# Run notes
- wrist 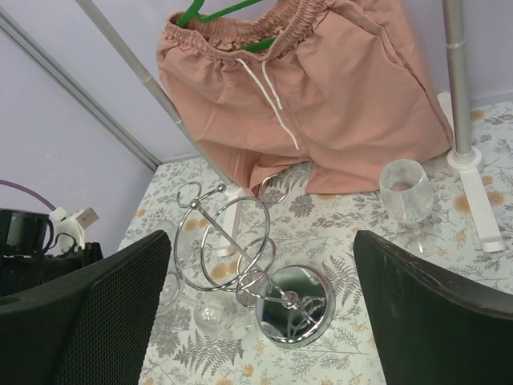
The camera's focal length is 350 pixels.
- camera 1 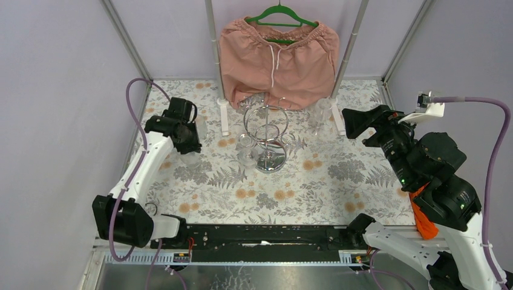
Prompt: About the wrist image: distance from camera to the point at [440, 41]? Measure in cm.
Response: Close to 59.0 centimetres.

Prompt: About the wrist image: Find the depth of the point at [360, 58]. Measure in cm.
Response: The camera is 45.8 centimetres from the point at [360, 58].

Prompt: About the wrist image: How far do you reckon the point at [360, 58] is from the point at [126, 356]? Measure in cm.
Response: Roughly 45.5 centimetres.

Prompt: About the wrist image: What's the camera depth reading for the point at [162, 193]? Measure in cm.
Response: The depth is 104.0 centimetres.

